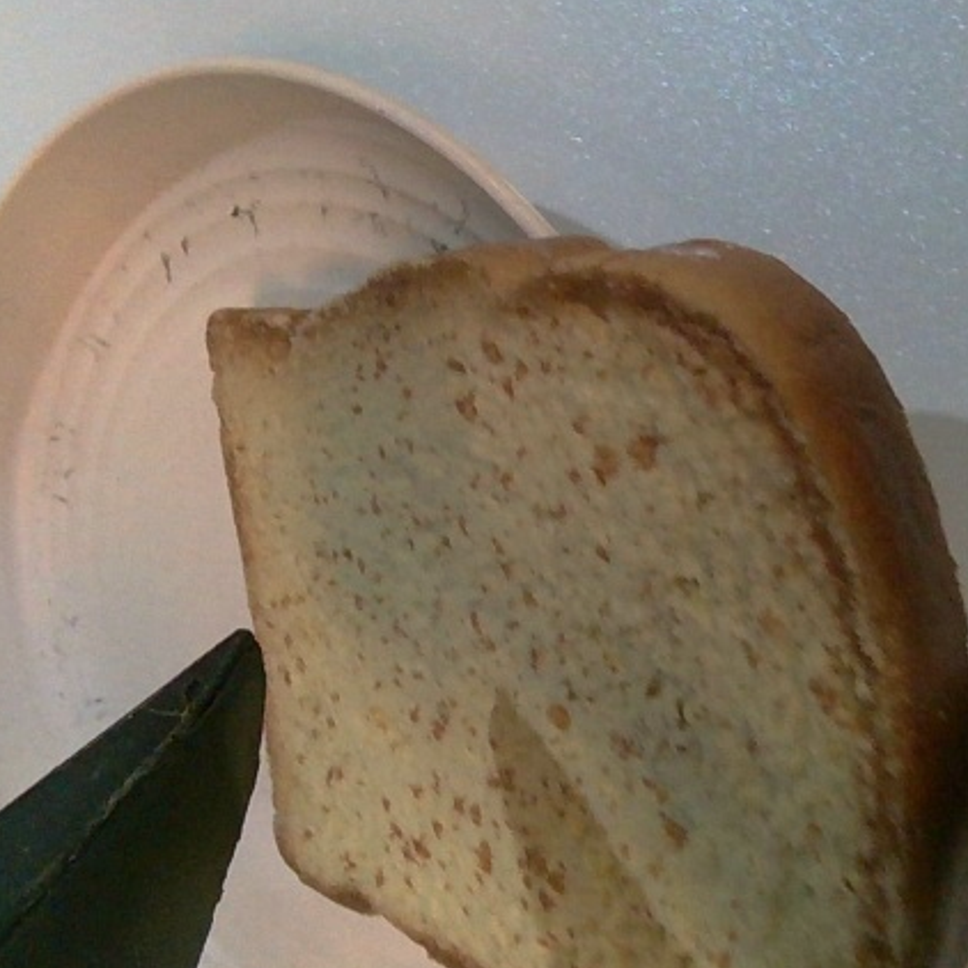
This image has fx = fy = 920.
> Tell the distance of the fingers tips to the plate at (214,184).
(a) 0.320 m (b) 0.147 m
b
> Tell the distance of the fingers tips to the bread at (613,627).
0.006 m
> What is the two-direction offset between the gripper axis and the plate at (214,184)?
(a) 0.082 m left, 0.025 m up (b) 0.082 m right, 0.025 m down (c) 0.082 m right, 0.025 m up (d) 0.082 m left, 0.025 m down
a
